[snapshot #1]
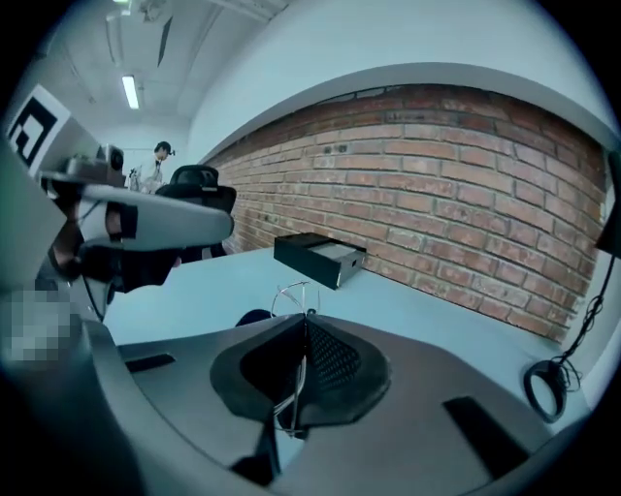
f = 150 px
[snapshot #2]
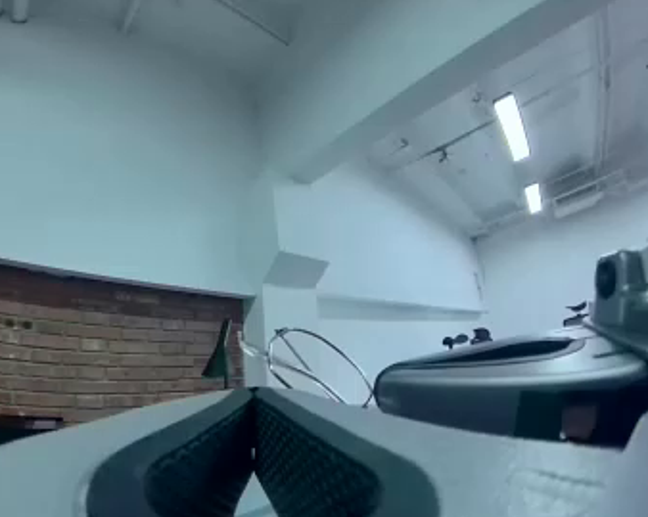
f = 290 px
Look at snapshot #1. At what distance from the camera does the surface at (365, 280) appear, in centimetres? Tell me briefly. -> Approximately 44.1 centimeters.
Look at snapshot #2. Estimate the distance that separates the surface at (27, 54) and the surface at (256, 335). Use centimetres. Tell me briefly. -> approx 198.0 centimeters
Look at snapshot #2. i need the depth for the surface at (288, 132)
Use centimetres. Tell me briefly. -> About 177.0 centimeters.
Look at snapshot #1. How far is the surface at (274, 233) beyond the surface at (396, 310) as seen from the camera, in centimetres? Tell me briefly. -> Around 53.3 centimeters deeper.
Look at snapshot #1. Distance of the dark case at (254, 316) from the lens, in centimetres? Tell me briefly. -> 19.2 centimeters or so.
